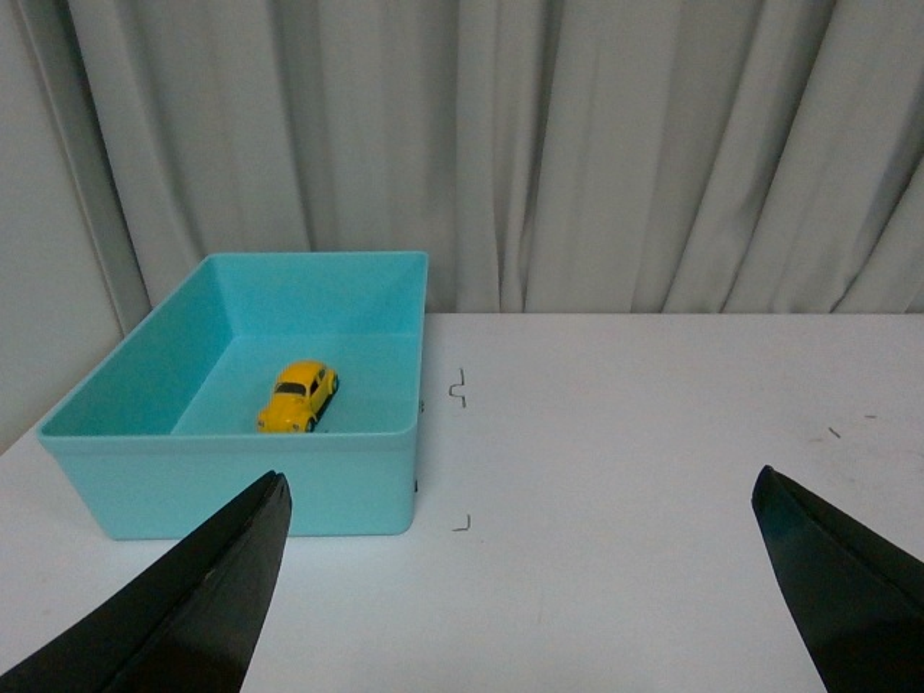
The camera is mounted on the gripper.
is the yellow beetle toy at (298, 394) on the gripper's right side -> no
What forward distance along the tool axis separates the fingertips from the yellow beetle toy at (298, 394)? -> 0.318 metres
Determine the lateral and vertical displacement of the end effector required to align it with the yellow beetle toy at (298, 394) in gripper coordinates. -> 0.143 metres to the left, 0.197 metres down
